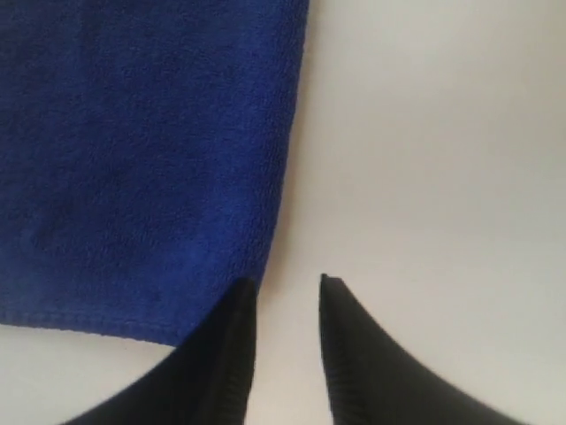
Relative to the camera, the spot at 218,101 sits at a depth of 0.18 meters.
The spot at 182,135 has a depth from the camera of 0.18 meters.
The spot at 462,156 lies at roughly 0.19 meters from the camera.
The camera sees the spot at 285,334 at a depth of 0.18 meters.
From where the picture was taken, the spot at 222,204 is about 0.18 meters away.
